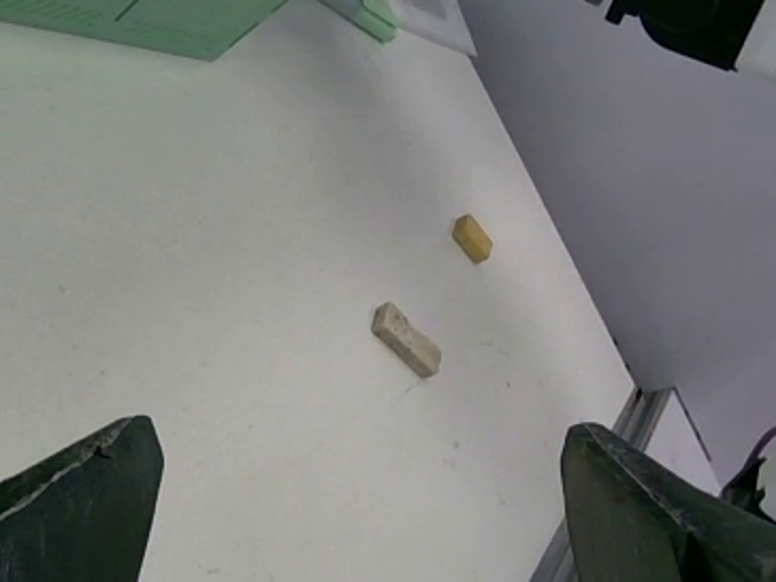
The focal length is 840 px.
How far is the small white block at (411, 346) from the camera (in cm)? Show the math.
Real span ≈ 5.7 cm
Opposite edges: (375, 310), (436, 371)
Span in pixels = √((436 - 375)² + (371 - 310)²) = 86 px
Depth = focal length · real span / span in pixels = 840 · 5.7 / 86 = 55.7 cm
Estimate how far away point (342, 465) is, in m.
0.451
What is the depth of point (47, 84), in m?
0.381
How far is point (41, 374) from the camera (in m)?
0.330
